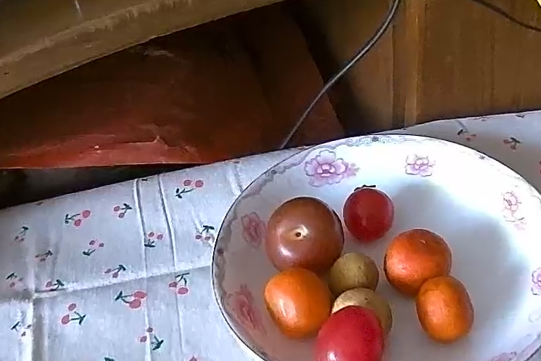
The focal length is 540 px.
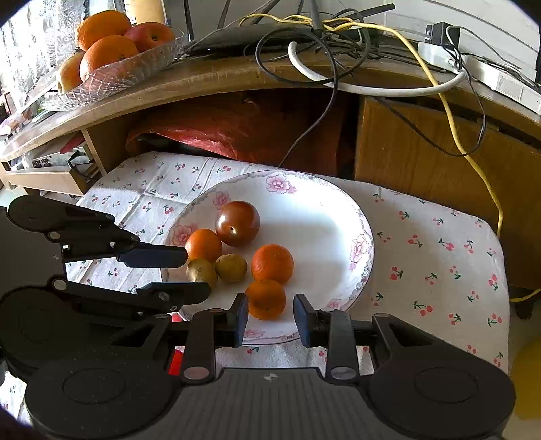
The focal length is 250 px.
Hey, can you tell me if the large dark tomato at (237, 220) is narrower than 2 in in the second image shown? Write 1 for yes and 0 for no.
1
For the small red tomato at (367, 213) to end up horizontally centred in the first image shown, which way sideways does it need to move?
left
